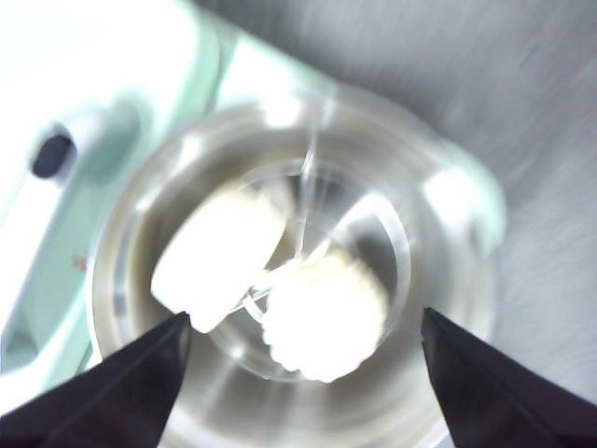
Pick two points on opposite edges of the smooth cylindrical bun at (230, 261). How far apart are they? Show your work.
Actual size ~ 4.1 cm
Endpoints: (183, 225), (256, 281)
Size in pixels = sqrt((256 - 183)**2 + (281 - 225)**2) = 92 px
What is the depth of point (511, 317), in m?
0.30
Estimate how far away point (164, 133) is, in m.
0.21
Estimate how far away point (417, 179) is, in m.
0.16
